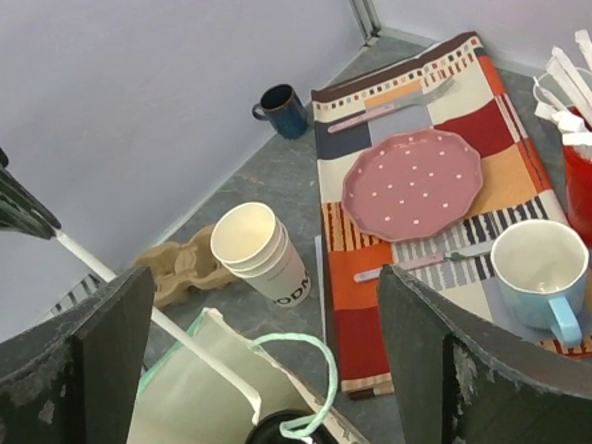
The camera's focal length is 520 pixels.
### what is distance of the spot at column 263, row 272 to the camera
Approximately 0.637 meters

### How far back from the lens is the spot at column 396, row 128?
Approximately 0.831 meters

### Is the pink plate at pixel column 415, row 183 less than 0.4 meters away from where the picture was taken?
No

